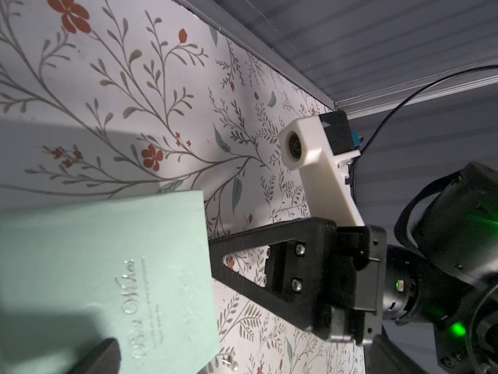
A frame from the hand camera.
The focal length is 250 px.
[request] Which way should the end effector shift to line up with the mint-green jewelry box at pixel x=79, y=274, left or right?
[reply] left
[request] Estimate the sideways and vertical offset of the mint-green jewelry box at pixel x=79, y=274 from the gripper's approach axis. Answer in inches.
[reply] 2.3 in to the left, then 1.1 in up
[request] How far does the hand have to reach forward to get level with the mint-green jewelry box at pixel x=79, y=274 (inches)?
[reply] 0.3 in
